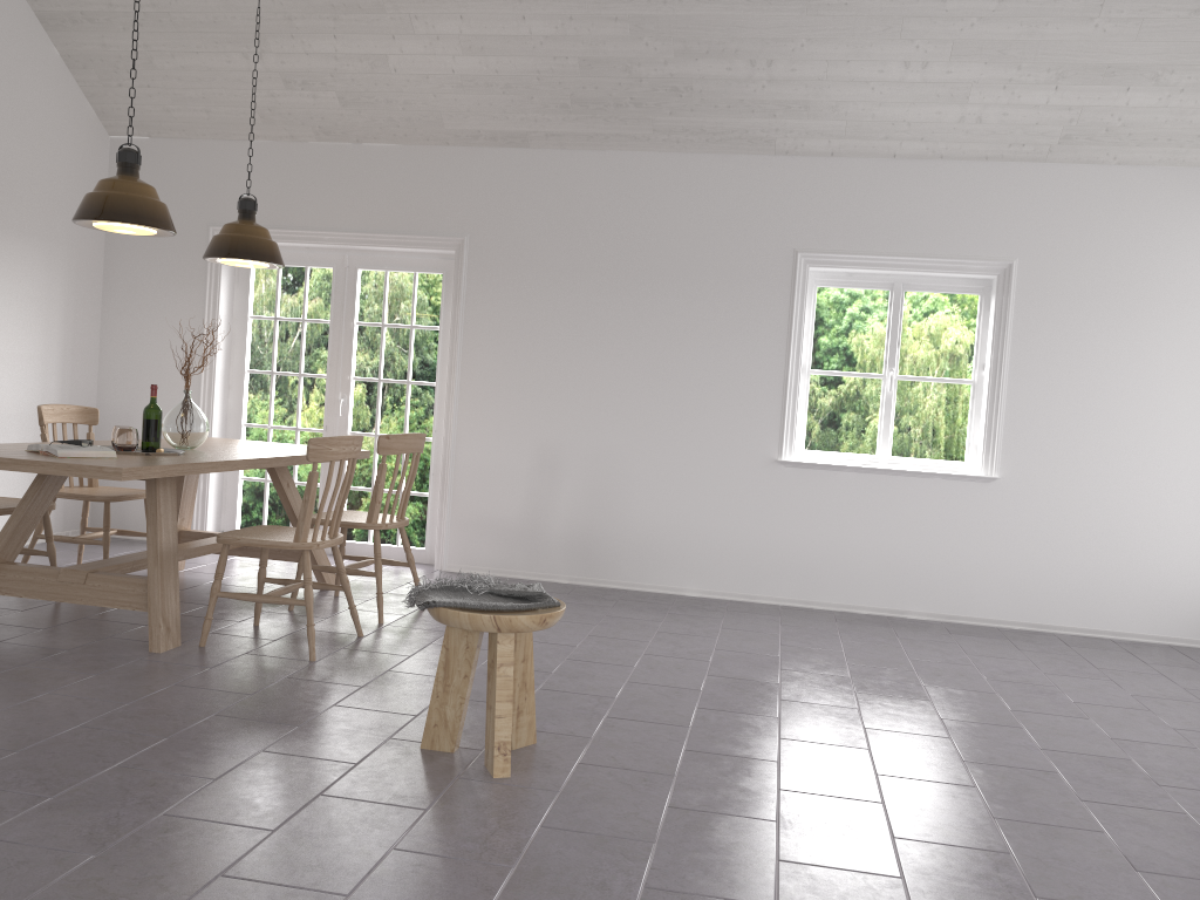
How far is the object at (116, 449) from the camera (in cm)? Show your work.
Edge pixels: (99, 449), (184, 453)
Physical size ≈ 37.8 cm
Apparent size = √((184 − 99)² + (453 − 449)²) = 85 px
Focal length ≈ 1040 px
Distance = focal length × physical size ÷ apparent size = 1040 × 37.8 ÷ 85 = 462.5 cm
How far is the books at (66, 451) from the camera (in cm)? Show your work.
Edge pixels: (26, 448), (117, 454)
Physical size ≈ 36.6 cm
Apparent size = √((117 − 26)² + (454 − 448)²) = 91 px
Distance = focal length × physical size ÷ apparent size = 1040 × 36.6 ÷ 91 = 418.3 cm
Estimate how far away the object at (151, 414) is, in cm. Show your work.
Edge pixels: (154, 384), (150, 452)
Physical size ≈ 30.8 cm
Apparent size = √((154 − 150)² + (452 − 384)²) = 68 px
Distance = focal length × physical size ÷ apparent size = 1040 × 30.8 ÷ 68 = 471.1 cm
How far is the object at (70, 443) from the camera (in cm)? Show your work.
Edge pixels: (53, 442), (93, 443)
Physical size ≈ 16.2 cm
Apparent size = √((93 − 53)² + (443 − 442)²) = 40 px
Distance = focal length × physical size ÷ apparent size = 1040 × 16.2 ÷ 40 = 421.2 cm
